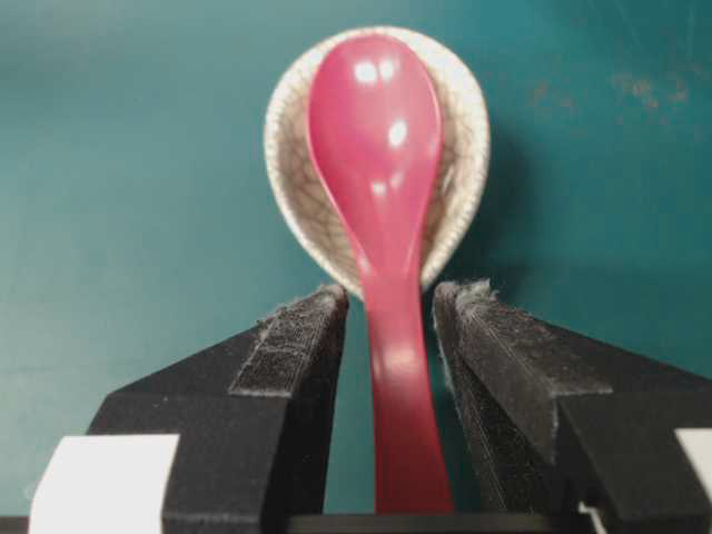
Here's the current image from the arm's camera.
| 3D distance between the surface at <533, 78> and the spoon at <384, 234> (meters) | 0.088 |
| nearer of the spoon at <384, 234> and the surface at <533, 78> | spoon at <384, 234> |
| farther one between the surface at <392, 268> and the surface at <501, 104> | surface at <501, 104> |
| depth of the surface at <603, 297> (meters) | 0.194 |
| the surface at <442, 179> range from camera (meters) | 0.195 |
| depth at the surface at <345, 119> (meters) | 0.198 |
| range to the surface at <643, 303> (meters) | 0.192 |
